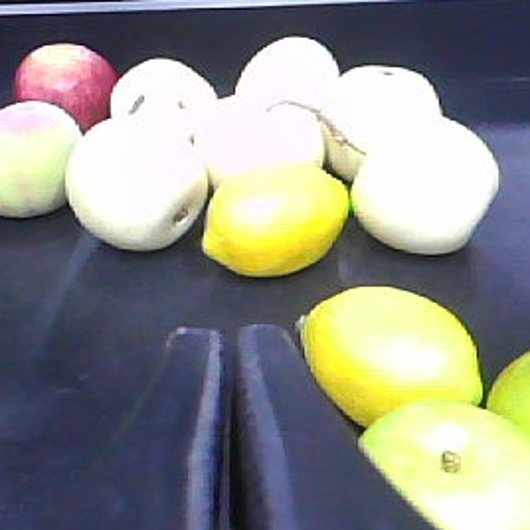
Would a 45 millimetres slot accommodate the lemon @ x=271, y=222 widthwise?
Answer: no
